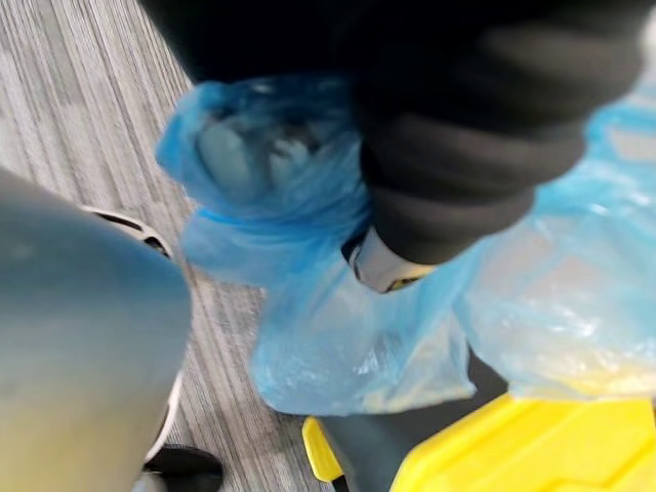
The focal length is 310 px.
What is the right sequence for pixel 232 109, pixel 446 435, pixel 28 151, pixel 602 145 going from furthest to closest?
pixel 28 151 → pixel 446 435 → pixel 602 145 → pixel 232 109

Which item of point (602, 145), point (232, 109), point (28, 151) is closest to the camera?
point (232, 109)

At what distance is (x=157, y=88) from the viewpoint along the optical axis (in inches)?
20.72

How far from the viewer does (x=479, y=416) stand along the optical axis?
0.242 m

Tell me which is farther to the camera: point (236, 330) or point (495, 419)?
point (236, 330)

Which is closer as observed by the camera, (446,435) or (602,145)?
(602,145)

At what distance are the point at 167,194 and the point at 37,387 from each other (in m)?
0.486

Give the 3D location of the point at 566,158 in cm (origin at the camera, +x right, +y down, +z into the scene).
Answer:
(4.1, -1.7, 5.5)

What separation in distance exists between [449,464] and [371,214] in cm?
21.4

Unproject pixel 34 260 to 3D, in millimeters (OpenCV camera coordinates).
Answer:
(-102, 2, 103)

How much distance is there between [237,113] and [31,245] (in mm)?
89

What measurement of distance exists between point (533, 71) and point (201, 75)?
0.237 feet

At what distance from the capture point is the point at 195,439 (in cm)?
52.3

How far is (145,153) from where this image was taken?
1.685 ft

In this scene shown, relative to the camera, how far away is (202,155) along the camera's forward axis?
0.080m

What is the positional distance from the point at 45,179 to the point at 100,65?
8.08 inches

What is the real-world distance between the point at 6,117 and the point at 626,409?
2.787 ft

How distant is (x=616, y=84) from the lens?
0.043m

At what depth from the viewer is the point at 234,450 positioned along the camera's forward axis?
545 millimetres

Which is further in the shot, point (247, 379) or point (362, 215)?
point (247, 379)

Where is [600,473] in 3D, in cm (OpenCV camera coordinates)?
(22.3, 18.4, 25.8)

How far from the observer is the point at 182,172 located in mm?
85

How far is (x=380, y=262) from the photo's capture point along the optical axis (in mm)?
97
